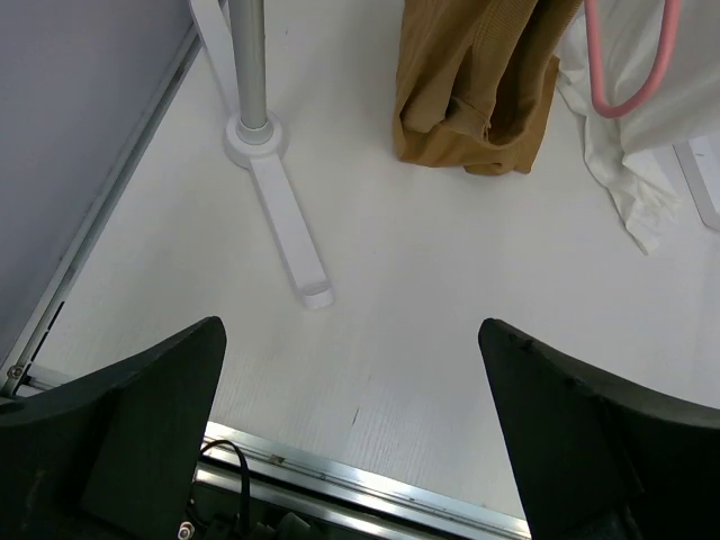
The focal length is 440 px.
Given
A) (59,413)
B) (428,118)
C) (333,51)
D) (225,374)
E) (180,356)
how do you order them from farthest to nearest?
(333,51) > (225,374) > (428,118) > (180,356) > (59,413)

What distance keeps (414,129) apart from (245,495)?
1.185 feet

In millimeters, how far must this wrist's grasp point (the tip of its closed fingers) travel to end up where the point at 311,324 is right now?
275

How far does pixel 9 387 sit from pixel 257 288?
0.227 m

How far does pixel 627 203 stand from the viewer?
500 millimetres

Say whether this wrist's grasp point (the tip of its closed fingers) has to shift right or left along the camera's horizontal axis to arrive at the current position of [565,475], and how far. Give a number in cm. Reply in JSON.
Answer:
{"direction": "right", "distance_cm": 4.5}

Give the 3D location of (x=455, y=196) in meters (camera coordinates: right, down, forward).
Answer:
(0.102, -0.085, 0.477)

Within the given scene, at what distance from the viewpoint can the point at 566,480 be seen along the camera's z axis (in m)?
0.091

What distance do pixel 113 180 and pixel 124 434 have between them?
0.419 meters

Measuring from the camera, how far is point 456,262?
0.457 m

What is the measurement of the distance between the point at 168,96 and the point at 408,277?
0.321 metres

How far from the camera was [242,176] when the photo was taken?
0.448 meters

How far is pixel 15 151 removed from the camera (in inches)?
13.15

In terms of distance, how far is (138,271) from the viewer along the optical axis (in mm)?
409

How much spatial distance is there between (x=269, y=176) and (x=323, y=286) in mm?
122

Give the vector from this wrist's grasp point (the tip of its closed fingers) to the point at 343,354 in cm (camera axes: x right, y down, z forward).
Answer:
(-1.5, 5.7, 26.7)

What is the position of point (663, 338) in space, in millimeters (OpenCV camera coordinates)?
(326, 69, 469)

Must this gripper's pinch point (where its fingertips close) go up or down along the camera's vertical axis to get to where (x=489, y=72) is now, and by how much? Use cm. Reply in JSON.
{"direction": "up", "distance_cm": 14.6}

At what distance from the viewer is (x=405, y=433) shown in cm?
40.5

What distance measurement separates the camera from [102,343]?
38.9cm

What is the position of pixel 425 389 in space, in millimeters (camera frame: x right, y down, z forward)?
(61, 110, 418)

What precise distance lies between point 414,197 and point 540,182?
152 mm

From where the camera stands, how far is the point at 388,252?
1.473ft

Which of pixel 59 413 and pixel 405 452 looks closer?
pixel 59 413

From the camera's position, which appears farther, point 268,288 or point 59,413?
point 268,288

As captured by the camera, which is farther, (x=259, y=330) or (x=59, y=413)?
(x=259, y=330)

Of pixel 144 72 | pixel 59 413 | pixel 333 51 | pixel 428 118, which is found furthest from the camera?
pixel 333 51
